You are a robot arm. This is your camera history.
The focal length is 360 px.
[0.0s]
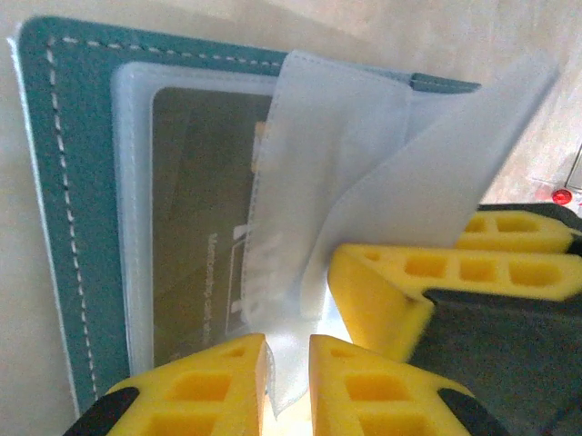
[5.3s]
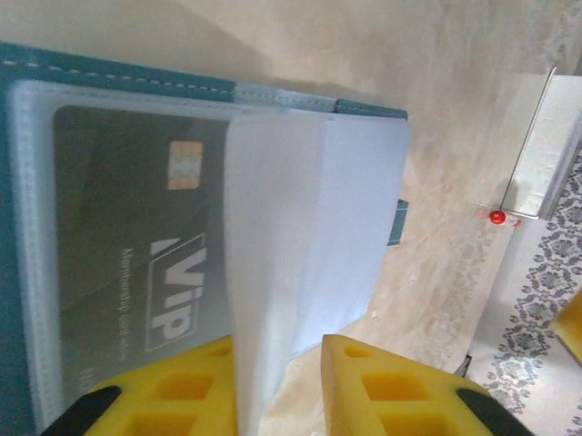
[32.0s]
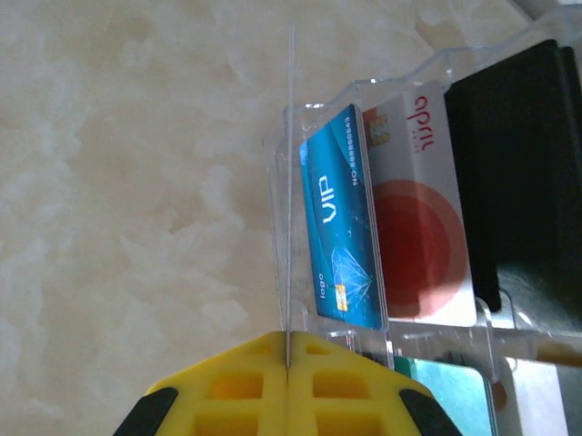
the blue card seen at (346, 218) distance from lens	14 centimetres
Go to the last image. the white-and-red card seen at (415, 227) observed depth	13 centimetres
